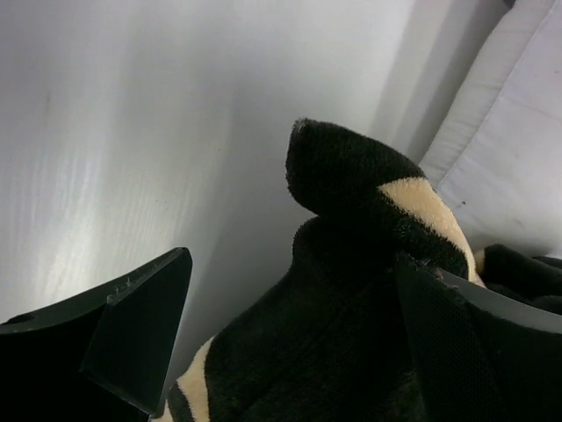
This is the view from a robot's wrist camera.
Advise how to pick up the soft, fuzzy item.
Pinch a raised fold gently between the fingers and lift slowly so it doesn't snag or slip.

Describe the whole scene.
A rumpled, fuzzy black item with tan stripes lies on a smooth, pale surface, between two dark gripper fingers. A white, padded-looking object with a seam sits in the upper right, and soft light reflects off the surface on the left.

Estimate the camera's range to point (523, 19). In cm, please.
27.4 cm

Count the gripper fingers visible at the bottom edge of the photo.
Two fingers

Of the spot seen at (351, 264) and point (13, 150), which lies nearer to the camera?
The spot seen at (351, 264)

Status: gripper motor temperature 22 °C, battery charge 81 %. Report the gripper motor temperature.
The gripper motor temperature is 22 °C.

Which has the larger distance to the camera, point (352, 363) or point (132, 210)?
Point (132, 210)

